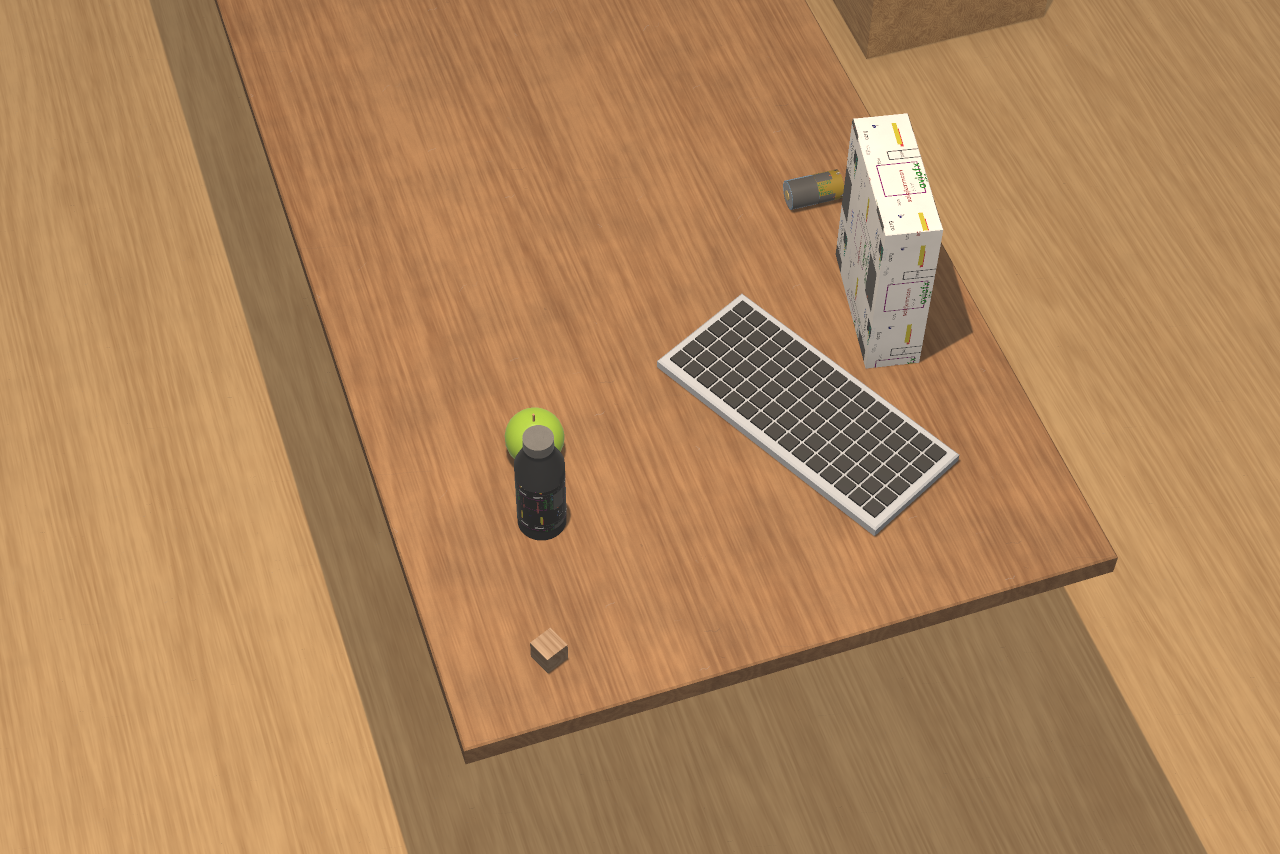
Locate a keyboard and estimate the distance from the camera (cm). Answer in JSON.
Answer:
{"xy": [808, 413], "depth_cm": 222.9}

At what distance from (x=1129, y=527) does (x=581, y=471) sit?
1226 mm

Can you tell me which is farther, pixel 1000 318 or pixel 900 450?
pixel 1000 318

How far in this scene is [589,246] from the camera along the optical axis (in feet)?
7.807

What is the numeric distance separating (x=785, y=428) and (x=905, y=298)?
0.587 feet

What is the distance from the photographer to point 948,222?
3499 mm

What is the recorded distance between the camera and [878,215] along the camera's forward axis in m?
2.135

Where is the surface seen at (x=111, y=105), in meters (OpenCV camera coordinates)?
(-0.884, -0.537, 3.636)

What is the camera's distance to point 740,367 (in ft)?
7.416

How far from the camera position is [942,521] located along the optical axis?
7.115ft

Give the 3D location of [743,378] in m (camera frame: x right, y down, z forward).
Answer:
(0.107, -0.050, 2.252)

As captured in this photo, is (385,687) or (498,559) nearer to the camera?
(498,559)

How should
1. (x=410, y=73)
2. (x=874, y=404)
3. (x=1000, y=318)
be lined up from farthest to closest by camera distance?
(x=1000, y=318) → (x=410, y=73) → (x=874, y=404)

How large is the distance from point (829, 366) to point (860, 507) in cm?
17.7

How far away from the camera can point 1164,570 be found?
3.108 m

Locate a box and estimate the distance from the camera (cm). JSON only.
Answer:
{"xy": [887, 240], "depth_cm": 211.9}

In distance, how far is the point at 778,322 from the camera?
2.300 metres

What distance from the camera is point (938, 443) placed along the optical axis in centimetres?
220.8

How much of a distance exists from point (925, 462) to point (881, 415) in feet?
0.234
